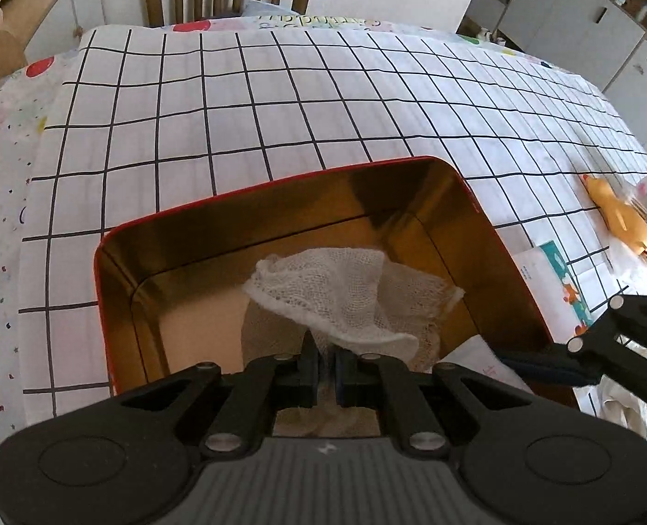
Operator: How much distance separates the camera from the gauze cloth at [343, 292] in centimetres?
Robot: 13.9 cm
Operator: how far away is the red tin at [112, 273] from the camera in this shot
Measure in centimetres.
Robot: 13.2 cm
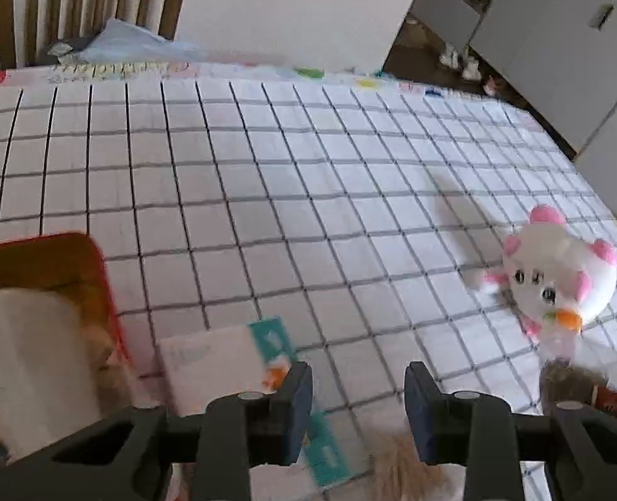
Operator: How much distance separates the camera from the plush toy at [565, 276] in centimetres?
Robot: 35.3 cm
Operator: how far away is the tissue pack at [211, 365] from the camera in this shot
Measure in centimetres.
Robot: 27.3 cm
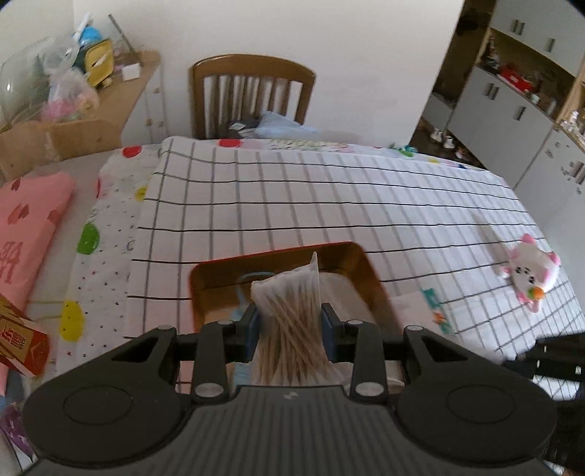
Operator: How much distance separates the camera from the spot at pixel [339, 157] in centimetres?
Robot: 50.1 cm
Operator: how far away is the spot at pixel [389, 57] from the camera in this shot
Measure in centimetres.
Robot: 97.0 cm
